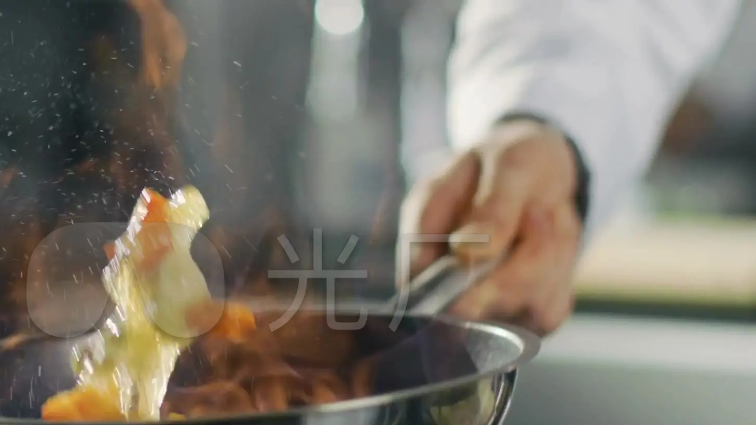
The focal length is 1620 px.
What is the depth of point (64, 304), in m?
0.91
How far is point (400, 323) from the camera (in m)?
0.77
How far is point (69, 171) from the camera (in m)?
1.00
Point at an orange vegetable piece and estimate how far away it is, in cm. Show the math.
Position in the image: (83, 406)
Edge pixels: (41, 410), (119, 404)
Size in pixels = √((119 - 41)² + (410 - 404)²) = 78 px
True size ≈ 3.4 cm
Distance from the camera = focal length × true size / size in pixels = 1620 × 3.4 / 78 = 70.6 cm
